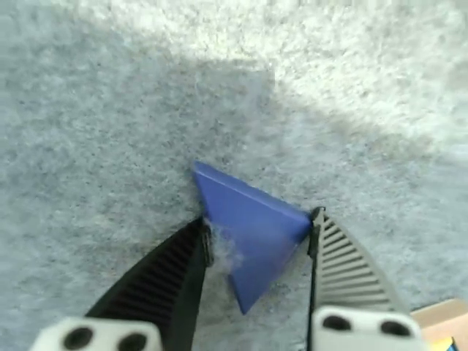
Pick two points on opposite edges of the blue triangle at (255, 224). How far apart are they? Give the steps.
True size: about 2.7 cm
Endpoints: (226, 236), (298, 209)
Size in pixels = sqrt((298 - 226)^2 + (236 - 209)^2) = 77 px
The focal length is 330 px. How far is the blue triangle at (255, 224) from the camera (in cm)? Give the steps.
Depth = focal length * true size / size in pixels = 330 * 2.7 / 77 = 11.6 cm
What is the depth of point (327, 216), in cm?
11.6
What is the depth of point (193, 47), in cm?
9.5
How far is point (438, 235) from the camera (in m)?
0.123
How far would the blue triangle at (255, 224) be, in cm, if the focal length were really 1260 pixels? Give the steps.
Depth = focal length * true size / size in pixels = 1260 * 2.7 / 77 = 44.2 cm
